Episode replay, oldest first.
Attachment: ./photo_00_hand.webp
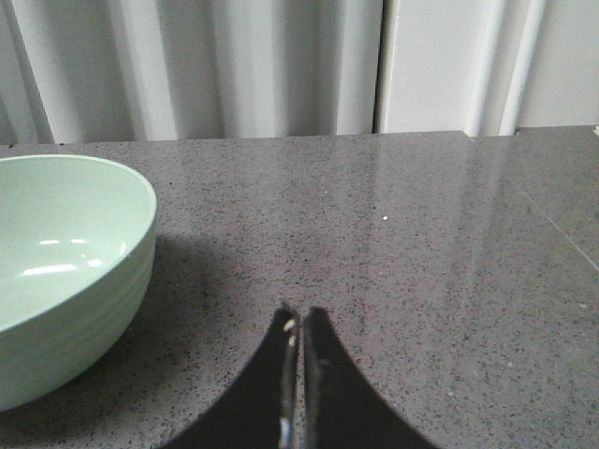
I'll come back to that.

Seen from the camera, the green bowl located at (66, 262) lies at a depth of 36.2 cm.
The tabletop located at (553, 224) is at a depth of 43.6 cm.
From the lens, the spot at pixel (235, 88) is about 61.2 cm away.
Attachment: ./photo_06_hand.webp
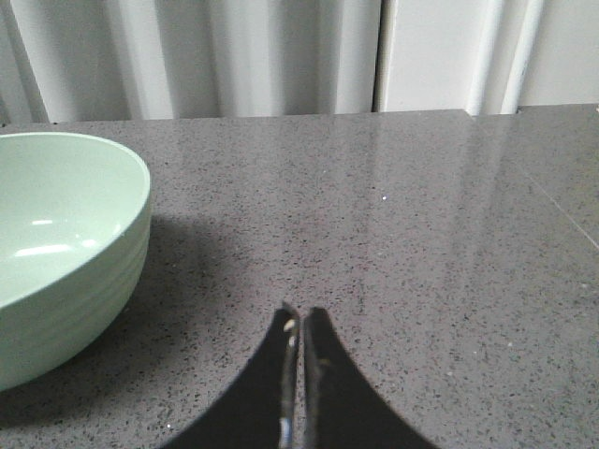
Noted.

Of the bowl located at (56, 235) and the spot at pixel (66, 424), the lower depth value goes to the spot at pixel (66, 424).
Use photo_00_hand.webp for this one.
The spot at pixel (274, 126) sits 62.7 cm from the camera.
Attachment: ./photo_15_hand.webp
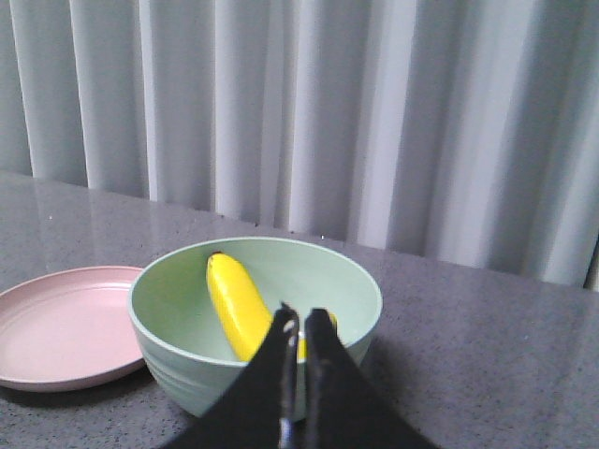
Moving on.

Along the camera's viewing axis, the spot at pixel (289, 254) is 45.3 cm out.
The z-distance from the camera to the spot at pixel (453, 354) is 45.6 cm.
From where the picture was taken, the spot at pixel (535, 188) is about 62.2 cm away.
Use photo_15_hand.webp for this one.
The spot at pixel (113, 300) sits 50.2 cm from the camera.
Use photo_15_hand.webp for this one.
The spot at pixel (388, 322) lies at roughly 50.4 cm from the camera.
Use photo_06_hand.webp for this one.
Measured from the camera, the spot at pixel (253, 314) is 31.7 cm away.
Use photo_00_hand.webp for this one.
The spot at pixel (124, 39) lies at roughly 56.6 cm from the camera.
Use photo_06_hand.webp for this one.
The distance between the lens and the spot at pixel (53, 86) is 58.6 cm.
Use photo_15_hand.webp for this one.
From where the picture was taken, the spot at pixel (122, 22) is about 78.6 cm away.
